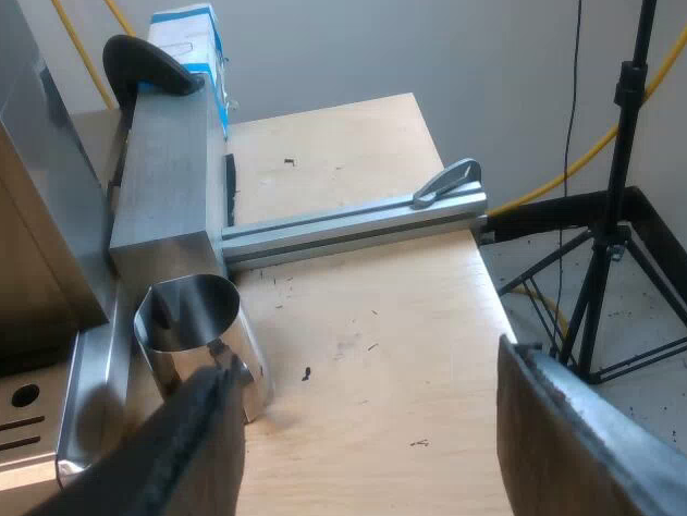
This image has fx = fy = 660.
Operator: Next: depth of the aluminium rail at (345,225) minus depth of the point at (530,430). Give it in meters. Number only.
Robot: 0.482
